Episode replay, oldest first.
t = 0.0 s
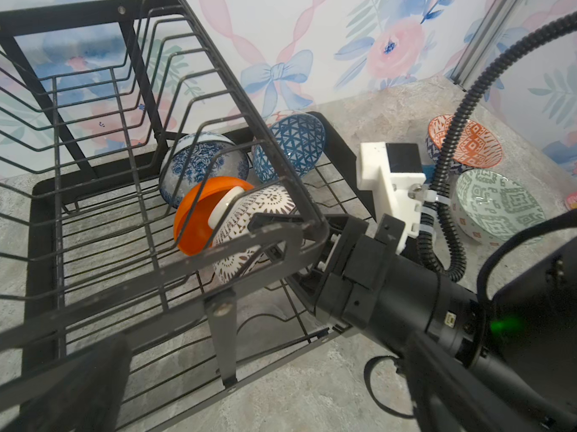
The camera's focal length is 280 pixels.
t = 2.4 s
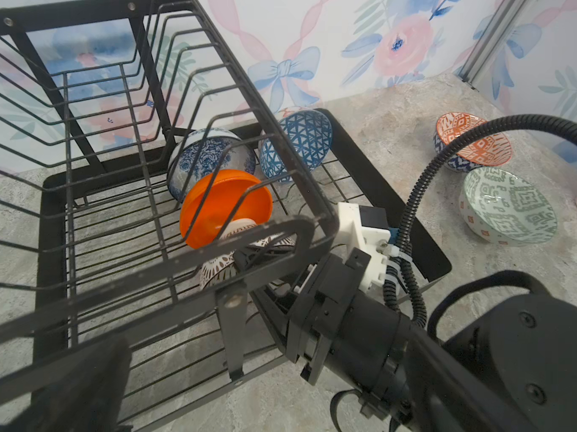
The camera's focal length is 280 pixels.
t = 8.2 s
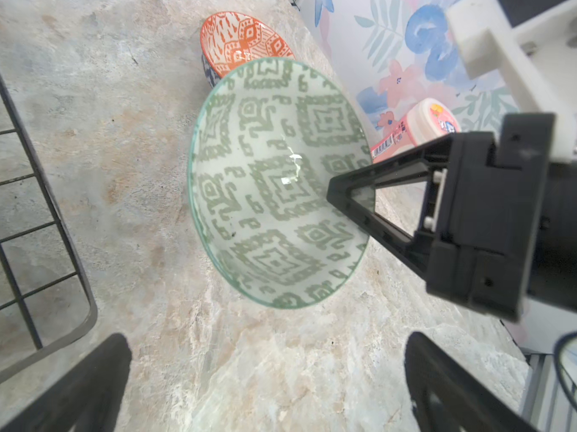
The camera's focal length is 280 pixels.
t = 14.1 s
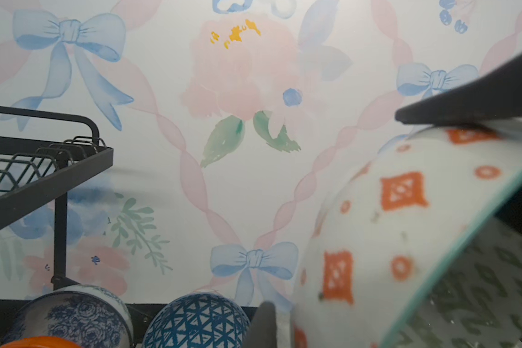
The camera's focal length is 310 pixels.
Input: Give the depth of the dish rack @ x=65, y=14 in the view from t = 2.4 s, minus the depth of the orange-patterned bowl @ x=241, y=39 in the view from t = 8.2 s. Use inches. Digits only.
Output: -4.1
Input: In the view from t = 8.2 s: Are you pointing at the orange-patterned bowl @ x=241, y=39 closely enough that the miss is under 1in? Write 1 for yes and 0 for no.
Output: 0
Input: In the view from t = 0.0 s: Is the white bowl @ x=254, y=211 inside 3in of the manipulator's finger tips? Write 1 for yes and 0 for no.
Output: 0
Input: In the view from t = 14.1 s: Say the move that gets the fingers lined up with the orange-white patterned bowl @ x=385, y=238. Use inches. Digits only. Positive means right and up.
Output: (0.7, 1.7)
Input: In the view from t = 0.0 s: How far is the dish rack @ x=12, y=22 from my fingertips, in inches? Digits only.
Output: 11.8
